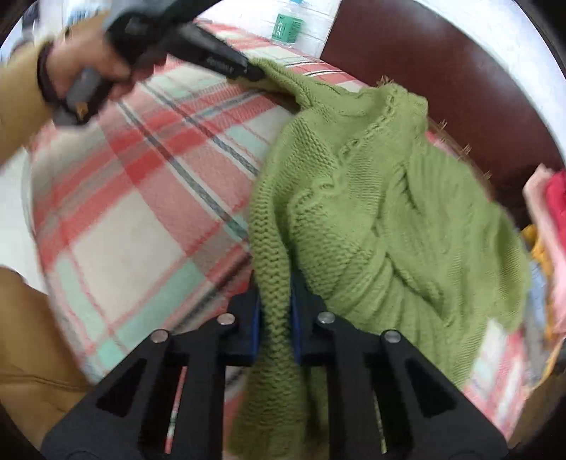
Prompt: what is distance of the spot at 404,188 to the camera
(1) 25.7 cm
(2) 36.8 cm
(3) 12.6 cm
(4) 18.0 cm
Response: 4

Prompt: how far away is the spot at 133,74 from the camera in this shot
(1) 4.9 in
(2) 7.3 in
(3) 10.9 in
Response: 1

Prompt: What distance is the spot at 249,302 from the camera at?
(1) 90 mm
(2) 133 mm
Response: 1

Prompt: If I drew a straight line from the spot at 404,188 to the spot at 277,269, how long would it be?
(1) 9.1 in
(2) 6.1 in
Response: 2

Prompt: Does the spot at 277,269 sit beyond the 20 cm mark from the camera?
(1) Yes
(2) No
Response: 2

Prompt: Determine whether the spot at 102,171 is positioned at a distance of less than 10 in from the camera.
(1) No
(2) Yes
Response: 2

